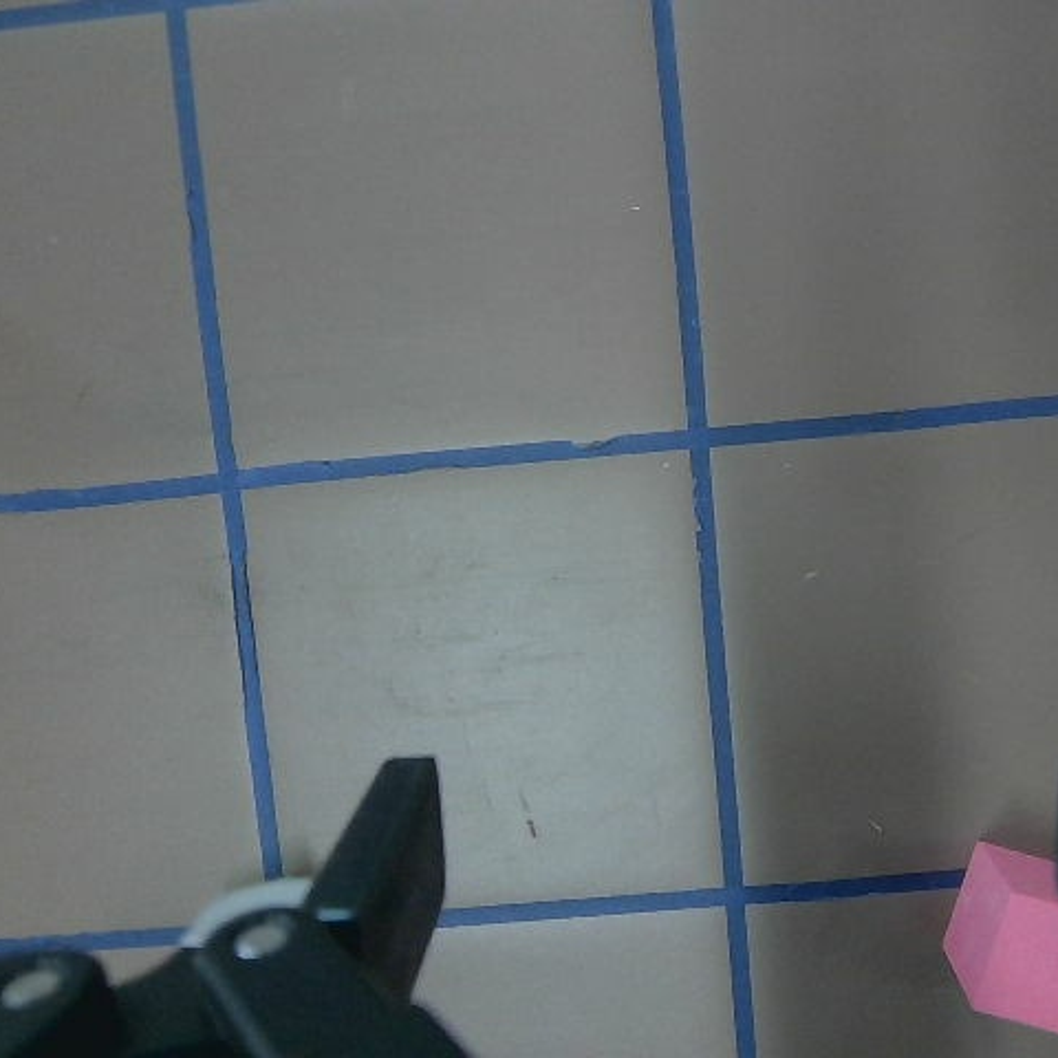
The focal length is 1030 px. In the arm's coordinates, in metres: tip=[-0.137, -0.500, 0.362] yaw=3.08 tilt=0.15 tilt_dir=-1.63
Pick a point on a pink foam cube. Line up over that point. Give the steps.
Pink foam cube: pixel (1026, 968)
Going straight down, the gripper lands at: (715, 562)
Gap right in the image ≈ 0.141 m
Gap up in the image ≈ -0.184 m
Image right, in the arm's axes = (cos(yaw), sin(yaw)) = (cos(3.08), sin(3.08)) = (-0.998, 0.062)
Image up, in the arm's axes = (-sin(yaw), cos(yaw)) = (-0.062, -0.998)
Move = gap right · image right + gap up · image up = 0.141 · (-0.998, 0.062) + (-0.184) · (-0.062, -0.998) = (-0.129, 0.192) m
Goal = tip + move = (-0.137, -0.500) + (-0.129, 0.192) = (-0.266, -0.308) m
Distance to move = √((-0.129)² + 0.192²) = 0.231 m
Lined up already (within 0.02 m)? 0.231 ≥ 0.02, so no
